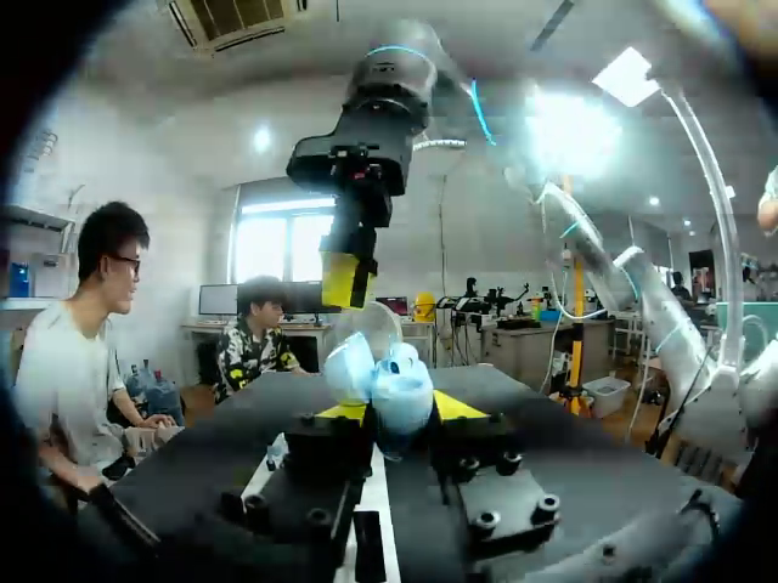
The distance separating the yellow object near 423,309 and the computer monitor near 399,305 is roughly 333 millimetres.
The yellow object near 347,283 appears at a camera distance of 185 millimetres.
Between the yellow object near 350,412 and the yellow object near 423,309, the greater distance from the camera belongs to the yellow object near 423,309.
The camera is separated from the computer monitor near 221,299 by 2281 millimetres.
